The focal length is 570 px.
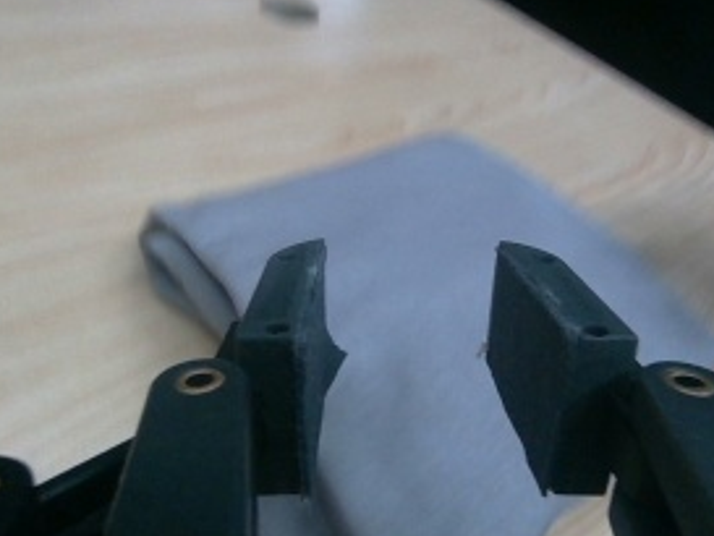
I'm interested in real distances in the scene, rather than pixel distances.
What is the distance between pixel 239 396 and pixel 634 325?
0.252 metres

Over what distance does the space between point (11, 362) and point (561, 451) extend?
192 mm

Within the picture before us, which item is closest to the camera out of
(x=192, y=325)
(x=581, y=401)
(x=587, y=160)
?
(x=581, y=401)

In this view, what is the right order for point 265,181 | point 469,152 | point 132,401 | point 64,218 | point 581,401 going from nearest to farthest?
point 581,401 < point 132,401 < point 64,218 < point 265,181 < point 469,152

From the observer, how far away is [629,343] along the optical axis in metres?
0.073

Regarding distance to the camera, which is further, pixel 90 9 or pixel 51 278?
pixel 90 9

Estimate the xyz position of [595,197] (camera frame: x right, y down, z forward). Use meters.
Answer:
(0.151, -0.045, 0.360)

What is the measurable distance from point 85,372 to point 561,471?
0.176m

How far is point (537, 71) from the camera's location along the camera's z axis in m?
0.484

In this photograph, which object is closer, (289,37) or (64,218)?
(64,218)

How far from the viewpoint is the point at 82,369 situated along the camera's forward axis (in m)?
0.202

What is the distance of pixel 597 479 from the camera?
0.080m

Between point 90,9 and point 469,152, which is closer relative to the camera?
point 469,152

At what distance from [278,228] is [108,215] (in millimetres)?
80

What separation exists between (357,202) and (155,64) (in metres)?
0.182

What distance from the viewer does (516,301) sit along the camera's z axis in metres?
0.093

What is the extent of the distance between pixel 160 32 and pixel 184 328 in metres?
0.258

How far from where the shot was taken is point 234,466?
0.057 metres

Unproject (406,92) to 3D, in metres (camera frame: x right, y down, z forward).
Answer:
(0.035, -0.125, 0.406)

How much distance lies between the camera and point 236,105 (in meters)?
0.345

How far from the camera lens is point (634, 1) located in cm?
81.8

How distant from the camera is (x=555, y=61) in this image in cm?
50.9

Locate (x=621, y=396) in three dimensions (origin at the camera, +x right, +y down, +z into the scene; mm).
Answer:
(35, 17, 74)
